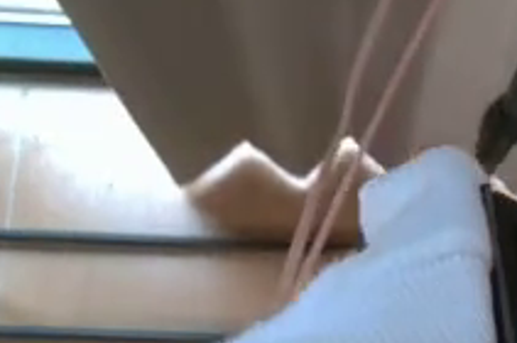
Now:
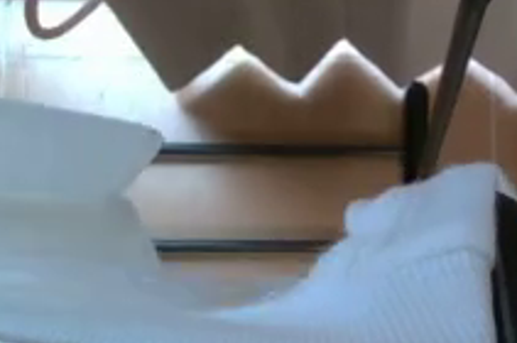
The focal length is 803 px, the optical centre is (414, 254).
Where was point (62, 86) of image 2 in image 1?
[73, 177]
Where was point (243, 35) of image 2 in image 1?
[252, 130]
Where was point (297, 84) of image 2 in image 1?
[303, 180]
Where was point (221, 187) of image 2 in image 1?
[226, 280]
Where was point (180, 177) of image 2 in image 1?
[186, 269]
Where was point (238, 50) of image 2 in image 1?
[246, 146]
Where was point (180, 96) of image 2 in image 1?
[187, 190]
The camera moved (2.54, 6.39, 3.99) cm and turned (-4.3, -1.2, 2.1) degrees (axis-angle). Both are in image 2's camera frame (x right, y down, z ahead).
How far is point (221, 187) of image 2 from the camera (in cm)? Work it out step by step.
Match in image 1: (226, 280)
Lens distortion: small
With the camera's turn undone = (226, 280) rotated by (4.3, 1.2, -2.1) degrees = (244, 226)
Shift in y = 226 - 187 = 39 px
Pixels from centre = 226 - 254 = -28 px
Depth = (focal length * move down - pixels from centre * move ahead) / shift = (803 * 6.39 - (-28) * 3.99) / 39 = (5131.17 - (-111.72)) / 39 = 5242.89 / 39 = 134.4 cm
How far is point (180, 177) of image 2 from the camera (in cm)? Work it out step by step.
Match in image 1: (186, 269)
Lens distortion: small
With the camera's turn undone = (186, 269) rotated by (4.3, 1.2, -2.1) degrees = (203, 217)
Shift in y = 217 - 177 = 40 px
Pixels from centre = 217 - 254 = -37 px
Depth = (focal length * move down - pixels from centre * move ahead) / shift = (803 * 6.39 - (-37) * 3.99) / 40 = (5131.17 - (-147.63)) / 40 = 5278.8 / 40 = 132.0 cm
